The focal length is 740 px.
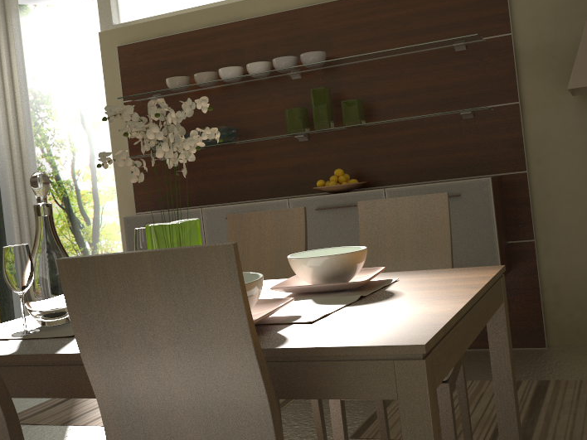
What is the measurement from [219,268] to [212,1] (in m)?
4.26

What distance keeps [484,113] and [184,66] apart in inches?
82.9

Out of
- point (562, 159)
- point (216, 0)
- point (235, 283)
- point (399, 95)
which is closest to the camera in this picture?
point (235, 283)

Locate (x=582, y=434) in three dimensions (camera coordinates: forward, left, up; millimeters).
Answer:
(2879, -1139, -846)

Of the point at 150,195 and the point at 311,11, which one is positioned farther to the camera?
the point at 150,195

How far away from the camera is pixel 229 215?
3092mm

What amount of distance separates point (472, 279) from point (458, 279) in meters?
0.04

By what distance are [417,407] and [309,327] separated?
35 cm

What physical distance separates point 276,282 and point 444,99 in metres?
2.35

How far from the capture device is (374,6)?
4.51 meters

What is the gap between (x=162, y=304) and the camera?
51.2 inches

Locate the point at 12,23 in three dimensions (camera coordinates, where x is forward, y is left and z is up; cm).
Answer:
(589, 222, 156)

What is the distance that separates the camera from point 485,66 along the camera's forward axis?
4263mm

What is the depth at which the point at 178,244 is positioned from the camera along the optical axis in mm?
2010

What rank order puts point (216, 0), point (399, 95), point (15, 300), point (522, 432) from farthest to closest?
point (15, 300)
point (216, 0)
point (399, 95)
point (522, 432)

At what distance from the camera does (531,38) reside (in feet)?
13.7

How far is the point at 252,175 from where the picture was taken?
16.3ft

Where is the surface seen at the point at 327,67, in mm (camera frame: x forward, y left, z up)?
(4622, -218, 968)

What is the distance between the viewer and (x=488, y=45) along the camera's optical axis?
4244 millimetres

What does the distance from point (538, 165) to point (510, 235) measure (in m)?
0.45

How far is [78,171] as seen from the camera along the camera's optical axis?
576 centimetres

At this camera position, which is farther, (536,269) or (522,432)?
(536,269)

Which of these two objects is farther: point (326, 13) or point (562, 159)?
point (326, 13)
